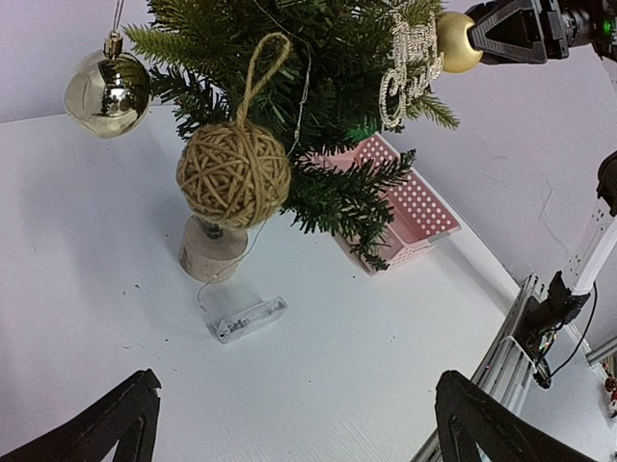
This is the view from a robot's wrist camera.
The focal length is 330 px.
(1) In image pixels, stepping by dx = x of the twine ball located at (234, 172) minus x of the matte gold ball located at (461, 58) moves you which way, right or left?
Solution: Left.
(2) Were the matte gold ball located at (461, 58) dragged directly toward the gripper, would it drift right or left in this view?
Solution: Left.
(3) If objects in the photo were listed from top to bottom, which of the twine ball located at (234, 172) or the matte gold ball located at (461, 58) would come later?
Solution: The twine ball.
